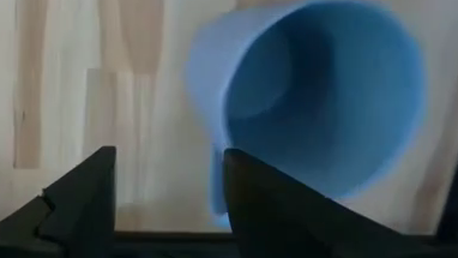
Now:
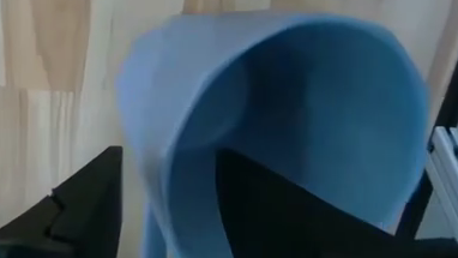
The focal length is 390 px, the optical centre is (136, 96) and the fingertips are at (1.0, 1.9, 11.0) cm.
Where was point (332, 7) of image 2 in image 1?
out of view
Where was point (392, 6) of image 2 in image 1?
out of view
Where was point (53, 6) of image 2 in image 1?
[135, 7]
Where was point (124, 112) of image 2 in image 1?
[187, 85]
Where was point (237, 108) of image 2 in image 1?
[284, 81]
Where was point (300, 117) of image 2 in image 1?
[332, 82]
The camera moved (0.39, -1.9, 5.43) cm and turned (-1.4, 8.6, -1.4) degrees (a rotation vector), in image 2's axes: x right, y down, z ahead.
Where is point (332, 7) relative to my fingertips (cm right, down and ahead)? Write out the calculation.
Match in image 1: out of view, so can't triangulate
Estimated depth ≈ 20.9 cm
Right of the camera = (x − centre x) × depth ÷ focal length = (332 − 136) × 20.9 ÷ 390 = 10.5 cm
Down from the camera = (y − centre y) × depth ÷ focal length = (7 − 96) × 20.9 ÷ 390 = -4.8 cm
From the fingertips = (right, down, depth) − fingertips = (10.5, -4.8, 20.9) − (1.0, 1.9, 11.0) = (9.5, -6.7, 9.9) cm
Between the fingers? no
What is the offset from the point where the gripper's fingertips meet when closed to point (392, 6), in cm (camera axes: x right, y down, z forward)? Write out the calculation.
Match in image 1: out of view, so can't triangulate
Estimated depth ≈ 21.9 cm
Right of the camera ≈ 14.6 cm
Down from the camera ≈ -5.1 cm
From the fingertips = (right, down, depth) − fingertips = (14.6, -5.1, 21.9) − (1.0, 1.9, 11.0) = (13.6, -7.0, 10.9) cm
Between the fingers? no
